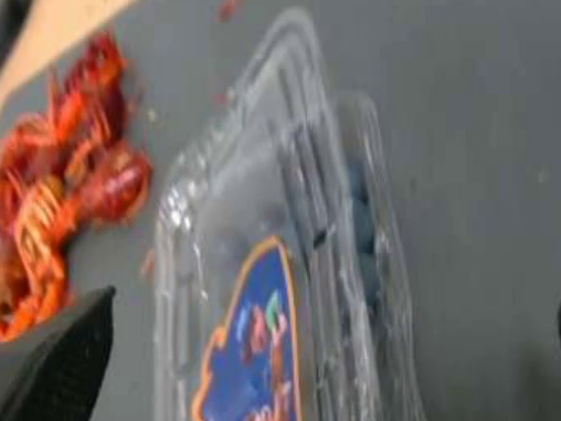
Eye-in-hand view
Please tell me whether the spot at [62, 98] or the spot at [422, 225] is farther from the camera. The spot at [62, 98].
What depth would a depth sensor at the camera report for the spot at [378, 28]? 0.263 m.
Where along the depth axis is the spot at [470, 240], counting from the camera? 0.191 m.
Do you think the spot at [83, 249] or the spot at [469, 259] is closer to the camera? The spot at [469, 259].
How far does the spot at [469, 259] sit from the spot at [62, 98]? 0.329 m.
